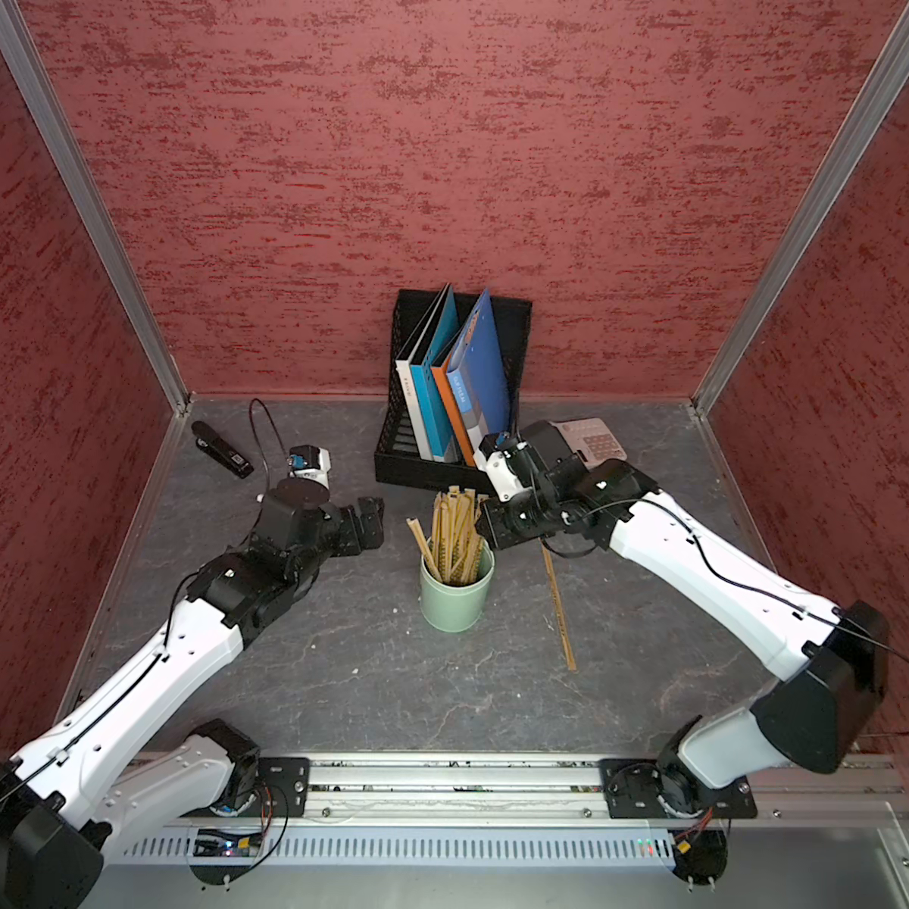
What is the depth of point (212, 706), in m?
0.827
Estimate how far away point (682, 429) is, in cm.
118.2
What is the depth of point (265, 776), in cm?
76.8
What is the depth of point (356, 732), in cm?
80.5
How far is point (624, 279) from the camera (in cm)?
102.4
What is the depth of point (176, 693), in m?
0.473
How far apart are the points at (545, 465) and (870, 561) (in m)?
0.599
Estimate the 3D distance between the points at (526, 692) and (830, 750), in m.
0.464
